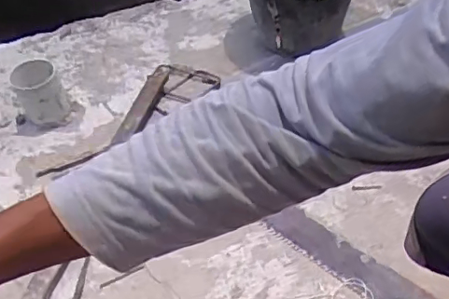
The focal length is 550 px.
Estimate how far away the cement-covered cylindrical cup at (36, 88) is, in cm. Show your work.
Opposite edges: (25, 61), (55, 126)
Actual size ≈ 14.5 cm
Size in the image = √((55 − 25)² + (126 − 61)²) = 72 px
Distance = focal length × actual size ÷ size in the image = 550 × 14.5 ÷ 72 = 110.8 cm
